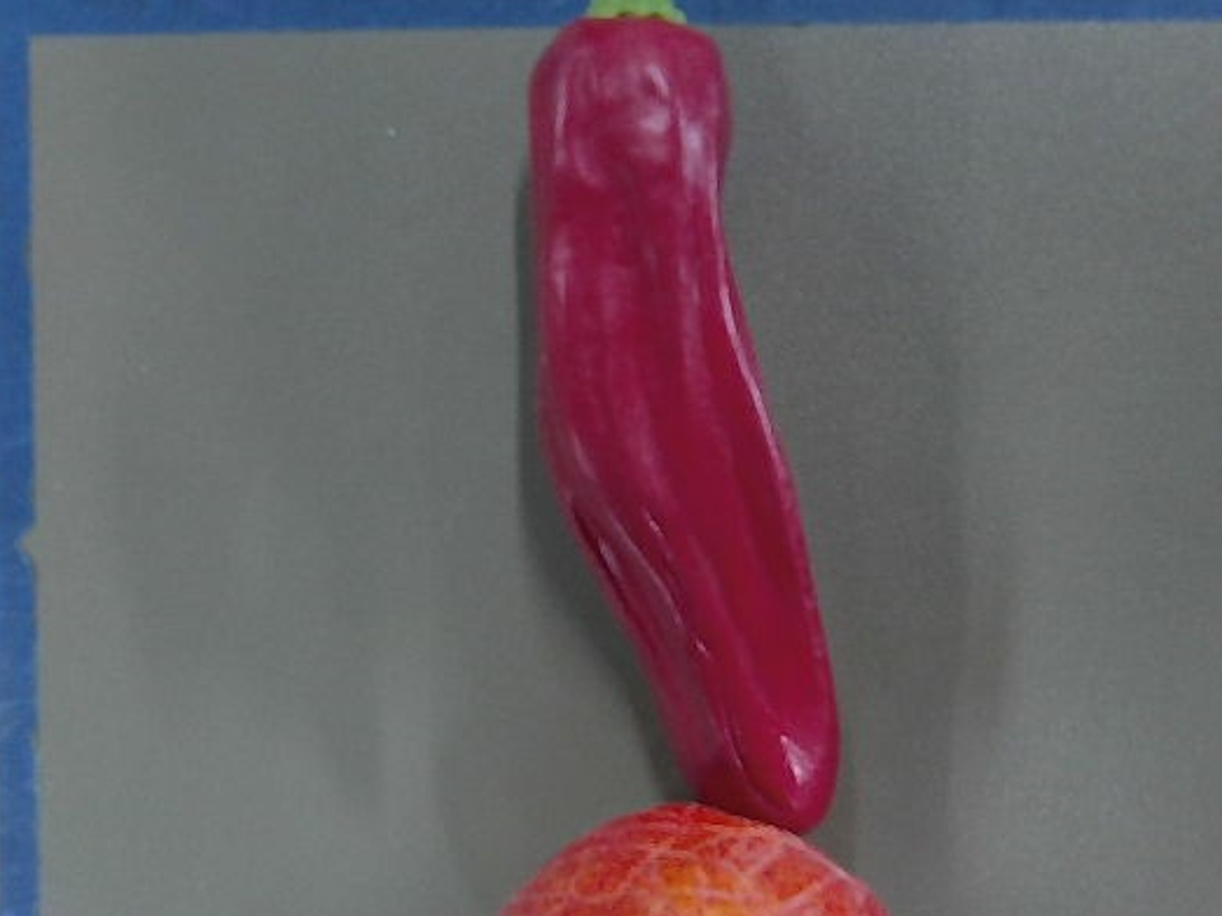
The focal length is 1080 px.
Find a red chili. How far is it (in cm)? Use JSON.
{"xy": [655, 426], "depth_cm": 16.5}
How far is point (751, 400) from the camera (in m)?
0.167
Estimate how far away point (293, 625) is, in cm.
21.5
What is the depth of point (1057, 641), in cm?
19.5
